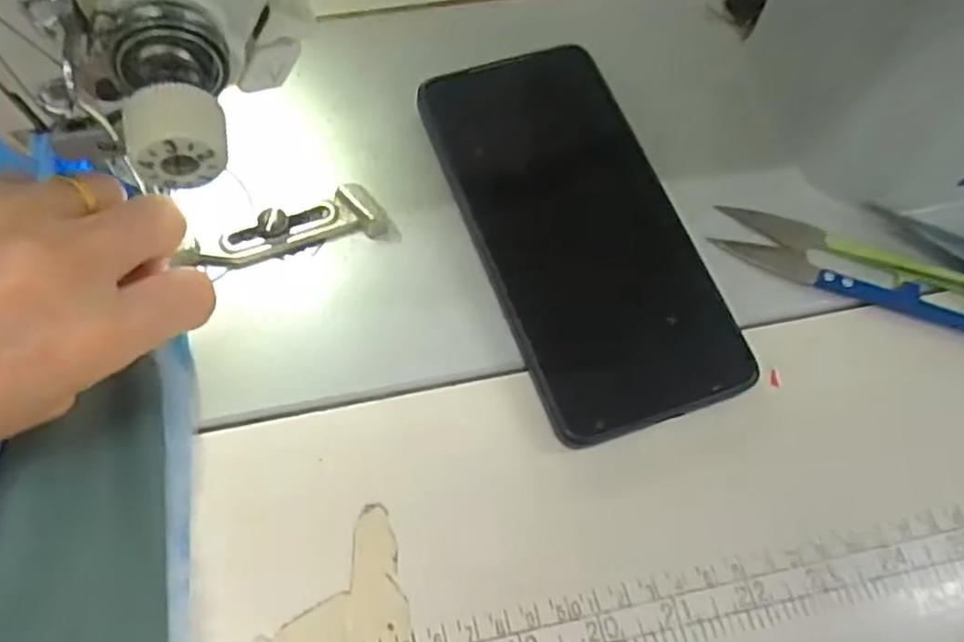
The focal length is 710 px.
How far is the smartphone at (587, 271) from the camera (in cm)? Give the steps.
Opposite edges: (506, 58), (663, 421)
Real size parallel to the image plane ~ 15.3 cm
Size in pixels = sqrt((663 - 506)**2 + (421 - 58)**2) = 395 px
Distance = focal length * real size / size in pixels = 710 * 15.3 / 395 = 27.5 cm
